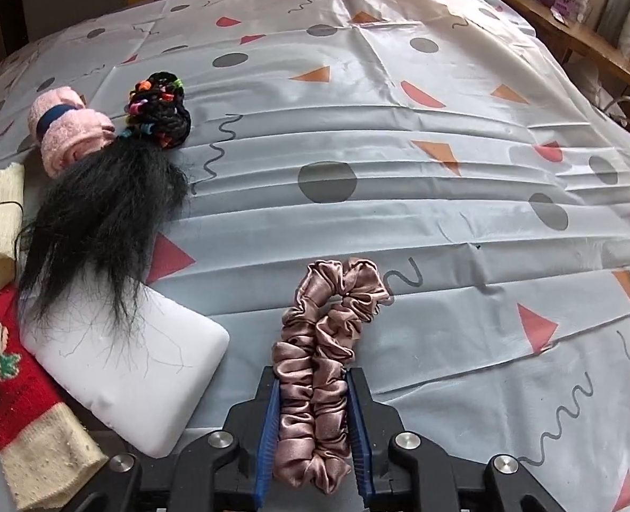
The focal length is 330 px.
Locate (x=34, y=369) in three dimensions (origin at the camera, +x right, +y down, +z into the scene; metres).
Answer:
(-0.122, 0.045, 0.096)

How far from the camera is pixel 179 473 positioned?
5.5cm

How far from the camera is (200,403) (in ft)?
0.371

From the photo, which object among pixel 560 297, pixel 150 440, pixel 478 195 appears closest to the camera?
pixel 150 440

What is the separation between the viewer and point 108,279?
0.115m

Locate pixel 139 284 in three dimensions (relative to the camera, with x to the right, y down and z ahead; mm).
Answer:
(-69, 10, 116)

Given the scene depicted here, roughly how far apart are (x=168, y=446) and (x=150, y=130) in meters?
0.155

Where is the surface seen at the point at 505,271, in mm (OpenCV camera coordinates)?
(96, 6, 145)

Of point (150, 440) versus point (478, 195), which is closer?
point (150, 440)

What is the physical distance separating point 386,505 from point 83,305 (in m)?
0.130

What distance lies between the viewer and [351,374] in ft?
0.347

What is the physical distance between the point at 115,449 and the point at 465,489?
12.8 cm

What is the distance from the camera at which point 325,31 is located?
0.265 meters

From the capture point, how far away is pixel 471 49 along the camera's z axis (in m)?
0.242

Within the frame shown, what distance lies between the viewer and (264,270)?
0.142m

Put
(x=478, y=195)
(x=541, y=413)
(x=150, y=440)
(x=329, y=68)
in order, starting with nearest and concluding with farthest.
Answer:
(x=150, y=440)
(x=541, y=413)
(x=478, y=195)
(x=329, y=68)

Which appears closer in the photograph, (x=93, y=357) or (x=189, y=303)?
(x=93, y=357)

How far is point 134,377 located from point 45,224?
0.280 ft

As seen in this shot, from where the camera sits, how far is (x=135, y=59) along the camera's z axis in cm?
27.6

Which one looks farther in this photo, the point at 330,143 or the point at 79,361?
the point at 330,143

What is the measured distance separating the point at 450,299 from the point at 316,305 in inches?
2.50

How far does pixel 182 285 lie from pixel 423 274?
10.9 cm

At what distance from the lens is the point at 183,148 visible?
0.181m
